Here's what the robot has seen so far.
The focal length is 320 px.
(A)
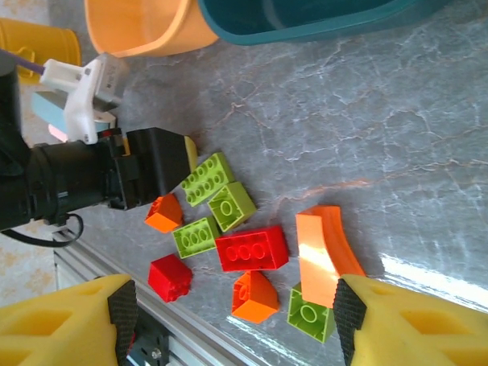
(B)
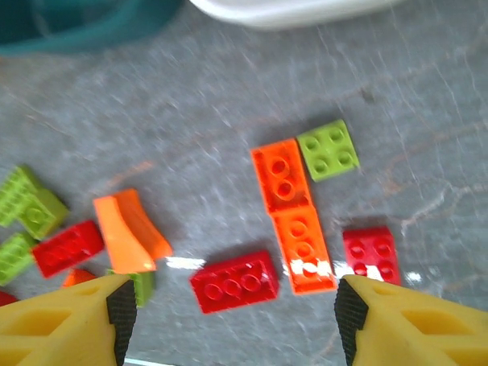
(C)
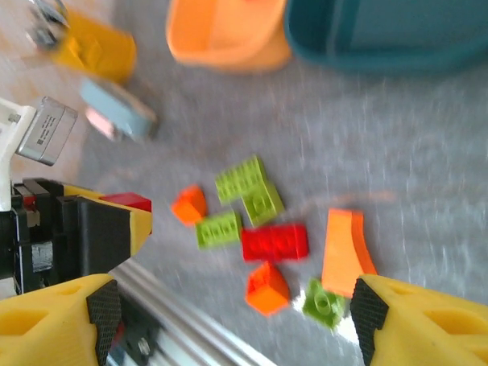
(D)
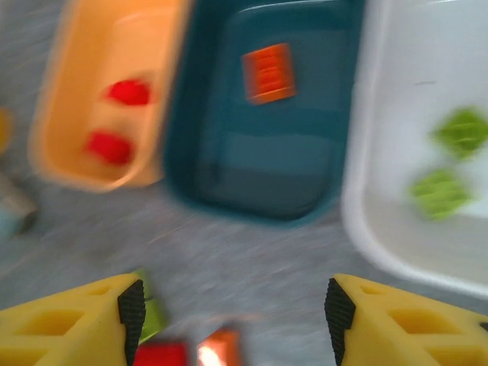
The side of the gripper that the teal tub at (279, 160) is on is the right.
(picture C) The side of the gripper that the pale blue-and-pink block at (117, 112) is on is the left.
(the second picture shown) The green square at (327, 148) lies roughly 14 cm from the fingertips.
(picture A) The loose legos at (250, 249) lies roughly 18 cm from the fingertips.
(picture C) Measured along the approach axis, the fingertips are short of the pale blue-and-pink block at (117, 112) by 38 cm.
